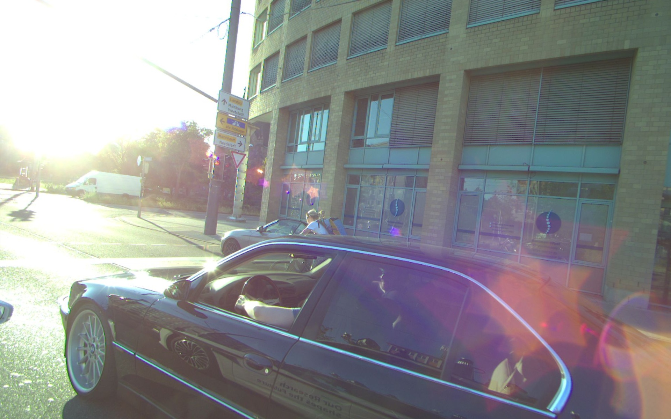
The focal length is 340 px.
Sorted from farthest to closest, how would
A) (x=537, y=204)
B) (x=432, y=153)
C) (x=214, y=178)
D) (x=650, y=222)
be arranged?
(x=214, y=178), (x=432, y=153), (x=537, y=204), (x=650, y=222)

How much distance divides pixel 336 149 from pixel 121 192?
100ft

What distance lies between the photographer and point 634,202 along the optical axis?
9.30 m

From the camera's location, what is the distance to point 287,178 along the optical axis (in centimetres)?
2051

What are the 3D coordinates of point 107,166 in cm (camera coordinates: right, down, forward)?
(-5291, -1166, 7964)

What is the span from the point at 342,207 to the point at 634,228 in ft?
34.3

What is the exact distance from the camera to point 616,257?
9.46 metres

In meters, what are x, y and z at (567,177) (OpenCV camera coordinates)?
(7.20, -1.23, 10.77)

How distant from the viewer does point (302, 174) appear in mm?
18806

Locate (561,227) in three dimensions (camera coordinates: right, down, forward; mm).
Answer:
(7016, 260, 10805)

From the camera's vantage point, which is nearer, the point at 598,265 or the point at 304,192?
the point at 598,265

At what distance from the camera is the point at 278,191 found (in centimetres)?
2021

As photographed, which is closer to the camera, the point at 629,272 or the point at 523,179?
the point at 629,272

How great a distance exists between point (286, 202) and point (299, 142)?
3.39 metres

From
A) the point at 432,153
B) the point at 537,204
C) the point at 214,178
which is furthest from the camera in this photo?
the point at 214,178

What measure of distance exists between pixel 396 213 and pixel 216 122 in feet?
27.6

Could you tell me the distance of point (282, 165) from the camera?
20.2 metres

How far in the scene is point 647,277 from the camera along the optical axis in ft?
29.8

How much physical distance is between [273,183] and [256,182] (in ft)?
150

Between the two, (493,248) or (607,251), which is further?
(493,248)

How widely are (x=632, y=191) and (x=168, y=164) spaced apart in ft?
213

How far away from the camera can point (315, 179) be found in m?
20.9

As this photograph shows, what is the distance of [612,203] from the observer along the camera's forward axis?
33.3 ft
